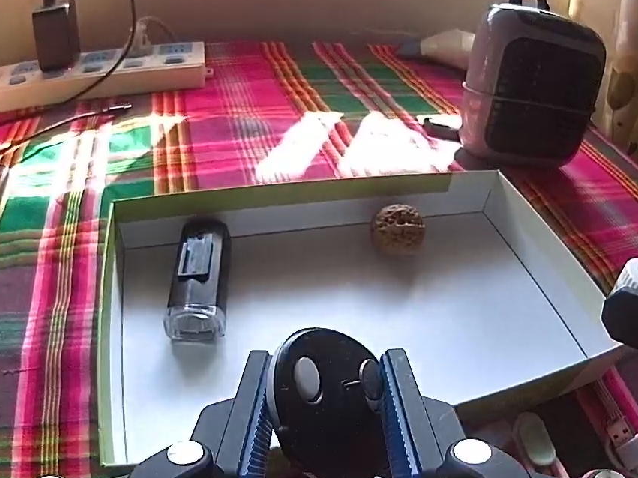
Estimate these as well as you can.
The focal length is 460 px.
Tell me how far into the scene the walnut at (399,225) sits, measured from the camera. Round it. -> 0.25 metres or so.
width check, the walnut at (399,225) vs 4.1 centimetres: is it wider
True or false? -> False.
